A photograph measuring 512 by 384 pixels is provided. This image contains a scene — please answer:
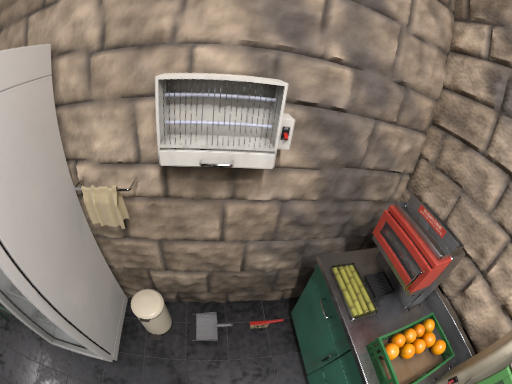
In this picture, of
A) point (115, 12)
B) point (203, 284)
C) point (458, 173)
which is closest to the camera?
point (115, 12)

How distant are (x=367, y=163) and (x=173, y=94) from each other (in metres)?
1.040

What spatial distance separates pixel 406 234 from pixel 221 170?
0.956 meters

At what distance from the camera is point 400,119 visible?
3.315 ft

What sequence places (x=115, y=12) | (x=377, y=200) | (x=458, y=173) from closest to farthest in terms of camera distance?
(x=115, y=12) → (x=458, y=173) → (x=377, y=200)

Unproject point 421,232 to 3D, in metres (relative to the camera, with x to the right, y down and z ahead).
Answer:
(0.715, 0.175, 0.761)

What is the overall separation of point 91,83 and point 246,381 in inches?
79.74

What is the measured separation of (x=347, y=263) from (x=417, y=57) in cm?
120.2

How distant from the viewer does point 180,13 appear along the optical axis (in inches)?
24.77

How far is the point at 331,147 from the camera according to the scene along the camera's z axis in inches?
41.53

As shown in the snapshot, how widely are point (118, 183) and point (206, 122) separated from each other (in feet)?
1.930

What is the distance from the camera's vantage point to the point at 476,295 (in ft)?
2.077

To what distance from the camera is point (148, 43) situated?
2.225 ft

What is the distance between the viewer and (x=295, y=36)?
74.4 centimetres

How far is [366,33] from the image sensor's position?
2.395 feet

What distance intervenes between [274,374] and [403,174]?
67.15 inches

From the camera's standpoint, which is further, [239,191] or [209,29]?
[239,191]

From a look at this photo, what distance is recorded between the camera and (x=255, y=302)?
1.800 metres

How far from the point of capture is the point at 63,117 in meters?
0.736

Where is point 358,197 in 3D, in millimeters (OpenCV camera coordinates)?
(633, 34, 1268)

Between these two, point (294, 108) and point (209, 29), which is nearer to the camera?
point (209, 29)

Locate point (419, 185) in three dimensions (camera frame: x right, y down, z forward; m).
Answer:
(1.054, -0.042, 1.159)

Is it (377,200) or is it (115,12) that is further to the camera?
(377,200)
